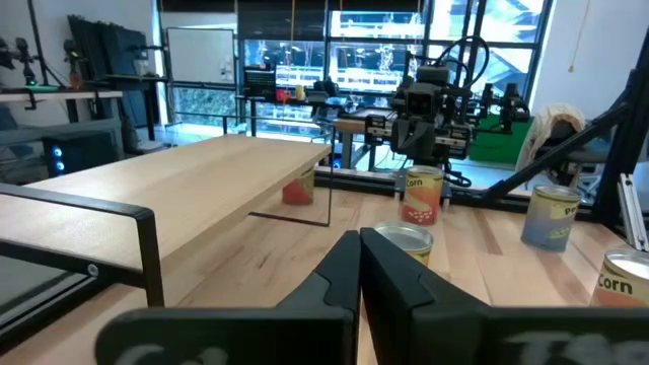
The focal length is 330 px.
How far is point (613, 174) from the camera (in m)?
0.634
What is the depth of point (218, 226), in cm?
23.6
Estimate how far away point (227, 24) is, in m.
4.435
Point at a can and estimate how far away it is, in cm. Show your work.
Pixel: (555, 199)
Endpoints: (541, 248), (558, 187)
Span in the image = √((558 − 541)² + (248 − 187)²) = 63 px
Physical span ≈ 10.5 cm
Depth = focal length × physical span / span in the image = 330 × 10.5 / 63 = 55.0 cm
